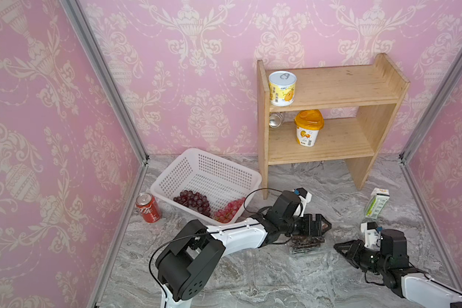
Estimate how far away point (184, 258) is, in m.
0.525
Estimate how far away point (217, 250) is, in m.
0.504
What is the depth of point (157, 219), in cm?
101.5
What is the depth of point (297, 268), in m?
0.908
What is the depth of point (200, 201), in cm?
100.8
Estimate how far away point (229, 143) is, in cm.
121.2
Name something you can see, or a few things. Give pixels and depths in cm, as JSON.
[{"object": "wooden two-tier shelf", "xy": [341, 114], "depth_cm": 109.5}, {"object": "orange lid white cup", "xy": [308, 123], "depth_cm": 89.5}, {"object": "small glass jar on shelf", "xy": [276, 118], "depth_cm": 96.4}, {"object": "yellow white can on shelf", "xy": [282, 90], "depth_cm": 72.2}]
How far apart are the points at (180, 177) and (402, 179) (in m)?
0.923
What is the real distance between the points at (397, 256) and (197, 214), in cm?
60.7
